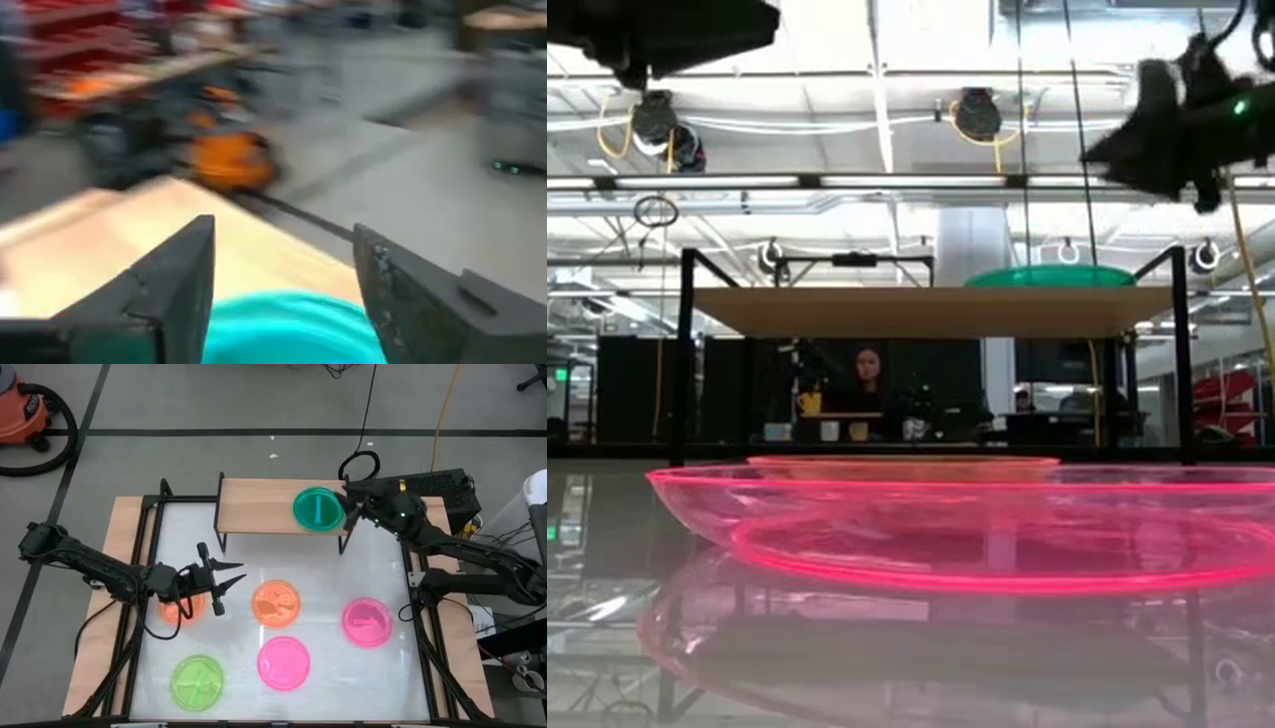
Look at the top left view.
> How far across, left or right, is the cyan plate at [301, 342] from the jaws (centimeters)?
right 2.3 centimeters
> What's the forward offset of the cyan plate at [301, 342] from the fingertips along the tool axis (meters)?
0.079 meters
